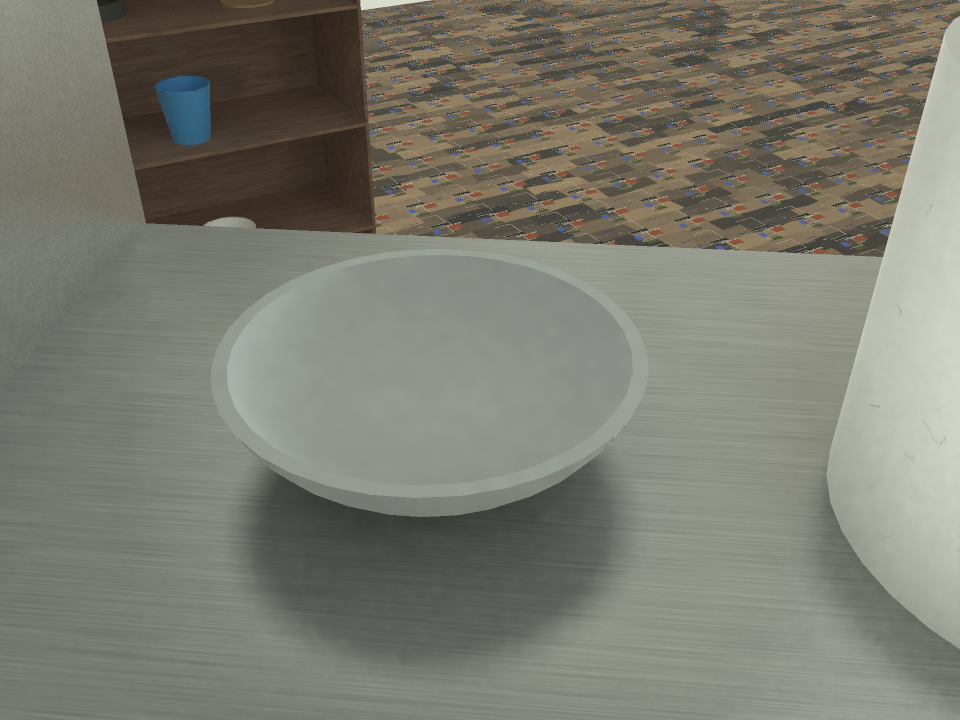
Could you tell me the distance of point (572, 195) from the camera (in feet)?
9.57

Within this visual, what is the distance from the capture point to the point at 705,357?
22.1 cm

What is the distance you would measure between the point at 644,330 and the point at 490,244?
5.8cm

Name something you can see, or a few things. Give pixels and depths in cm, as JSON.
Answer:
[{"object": "bowl", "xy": [429, 380], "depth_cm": 20.6}]

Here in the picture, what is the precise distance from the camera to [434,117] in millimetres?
3474

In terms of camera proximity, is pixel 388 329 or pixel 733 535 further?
pixel 388 329

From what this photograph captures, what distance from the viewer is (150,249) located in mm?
265

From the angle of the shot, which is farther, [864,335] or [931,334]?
[864,335]

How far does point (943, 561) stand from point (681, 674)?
0.148ft

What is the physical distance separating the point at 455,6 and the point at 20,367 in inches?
192.80

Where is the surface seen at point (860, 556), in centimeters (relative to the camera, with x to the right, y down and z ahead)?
(6.8, 3.5, 16.8)

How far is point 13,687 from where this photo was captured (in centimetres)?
14.6

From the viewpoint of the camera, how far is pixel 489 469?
0.18 metres

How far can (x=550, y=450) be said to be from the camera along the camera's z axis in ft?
0.61

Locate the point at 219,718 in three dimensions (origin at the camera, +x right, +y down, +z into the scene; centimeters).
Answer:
(-3.9, 5.4, 14.2)

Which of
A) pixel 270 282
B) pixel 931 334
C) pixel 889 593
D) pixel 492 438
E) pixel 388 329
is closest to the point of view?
pixel 931 334

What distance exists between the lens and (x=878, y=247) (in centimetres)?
263.6

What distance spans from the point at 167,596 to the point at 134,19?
155.3 cm
